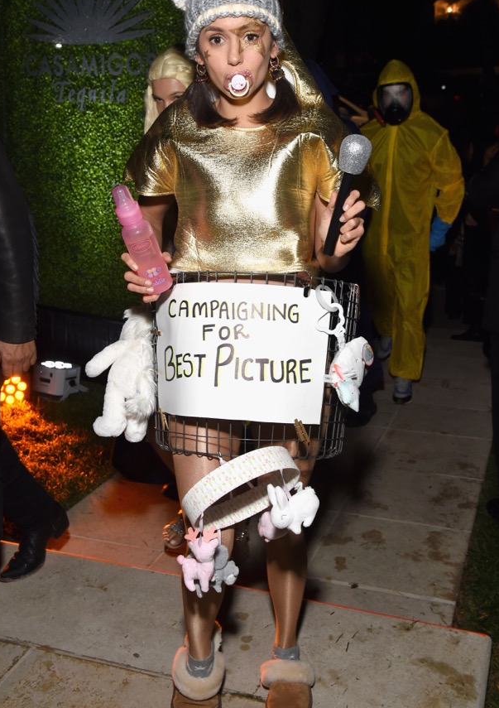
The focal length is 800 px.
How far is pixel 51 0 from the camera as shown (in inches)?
225

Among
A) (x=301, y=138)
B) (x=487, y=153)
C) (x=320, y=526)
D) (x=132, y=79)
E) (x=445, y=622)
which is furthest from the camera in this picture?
(x=487, y=153)

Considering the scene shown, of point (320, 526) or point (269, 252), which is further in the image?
point (320, 526)

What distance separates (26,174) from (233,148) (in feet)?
14.2

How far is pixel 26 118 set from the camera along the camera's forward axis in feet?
19.9

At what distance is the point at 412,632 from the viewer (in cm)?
299

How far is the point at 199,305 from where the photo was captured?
2.23 meters

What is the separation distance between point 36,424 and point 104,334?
774mm

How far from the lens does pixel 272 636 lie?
2964 mm

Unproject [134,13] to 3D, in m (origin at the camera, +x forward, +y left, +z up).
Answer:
(5.47, 0.79, 2.33)

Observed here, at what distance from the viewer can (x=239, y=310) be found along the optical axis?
7.20 ft

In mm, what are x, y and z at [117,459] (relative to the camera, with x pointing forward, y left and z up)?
(4500, 740, -587)

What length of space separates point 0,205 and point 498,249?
245 cm

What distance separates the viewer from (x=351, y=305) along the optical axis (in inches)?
92.5

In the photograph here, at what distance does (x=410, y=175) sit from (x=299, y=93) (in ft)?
11.6

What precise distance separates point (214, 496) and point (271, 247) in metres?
0.73

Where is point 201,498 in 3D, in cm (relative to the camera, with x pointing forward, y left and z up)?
(222, 13, -40)

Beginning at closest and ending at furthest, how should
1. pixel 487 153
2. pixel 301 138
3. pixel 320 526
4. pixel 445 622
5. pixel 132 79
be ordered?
pixel 301 138 < pixel 445 622 < pixel 320 526 < pixel 132 79 < pixel 487 153

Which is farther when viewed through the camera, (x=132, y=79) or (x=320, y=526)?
(x=132, y=79)

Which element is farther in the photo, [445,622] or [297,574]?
[445,622]

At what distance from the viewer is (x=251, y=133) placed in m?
2.30

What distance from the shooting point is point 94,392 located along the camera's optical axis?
19.7 feet

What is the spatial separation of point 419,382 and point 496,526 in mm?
2612
